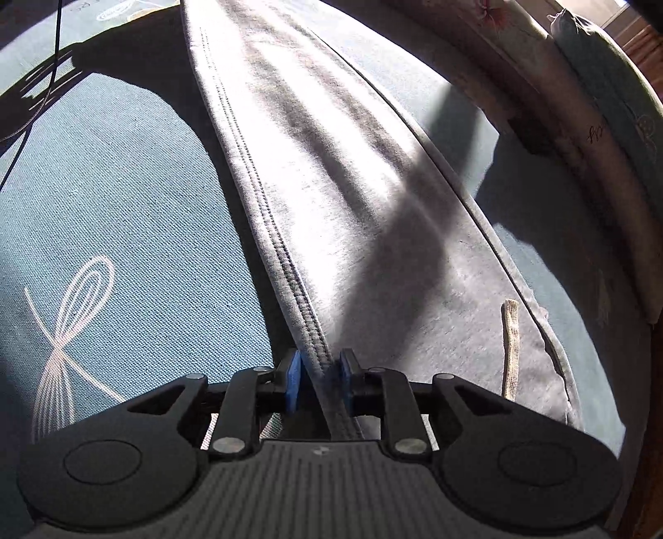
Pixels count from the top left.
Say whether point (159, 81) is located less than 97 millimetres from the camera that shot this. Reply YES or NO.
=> NO
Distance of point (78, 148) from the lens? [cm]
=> Approximately 16.0 centimetres.
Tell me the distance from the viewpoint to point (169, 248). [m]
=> Around 0.170 metres.
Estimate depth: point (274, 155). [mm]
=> Close to 198 millimetres.
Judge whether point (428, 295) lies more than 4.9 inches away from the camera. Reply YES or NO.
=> YES
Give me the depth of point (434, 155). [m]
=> Point (434, 155) sits about 0.268 metres away.
